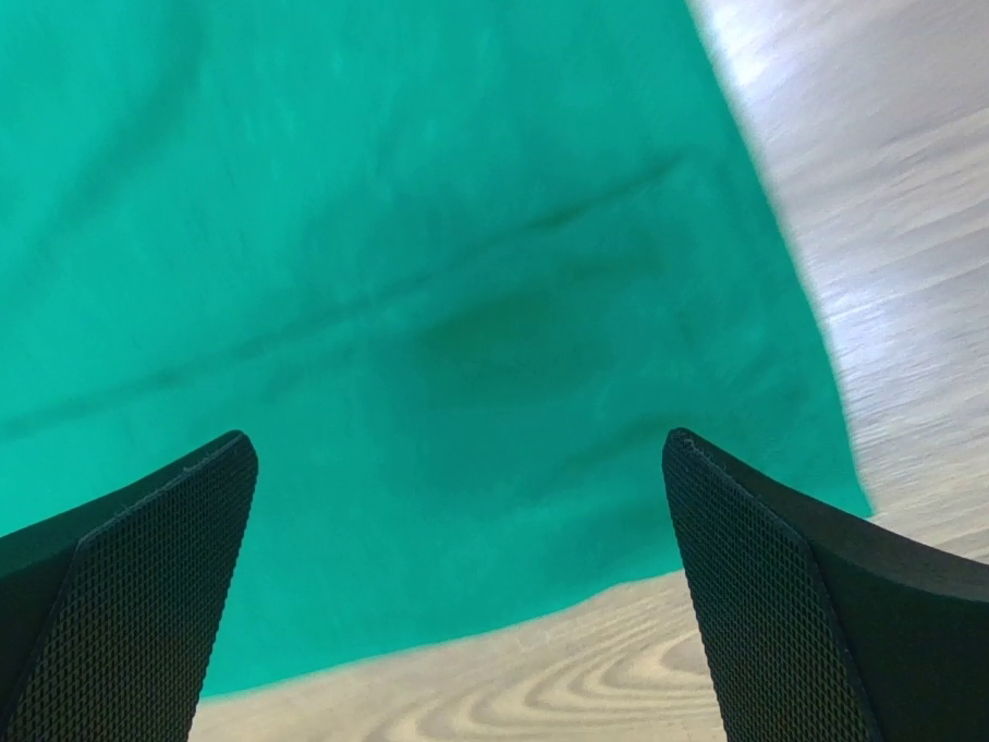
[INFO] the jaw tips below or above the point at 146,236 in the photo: below
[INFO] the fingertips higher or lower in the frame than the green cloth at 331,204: lower
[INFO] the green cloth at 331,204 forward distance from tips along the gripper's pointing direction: 7.8 centimetres
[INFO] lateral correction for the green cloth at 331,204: 3.6 centimetres left
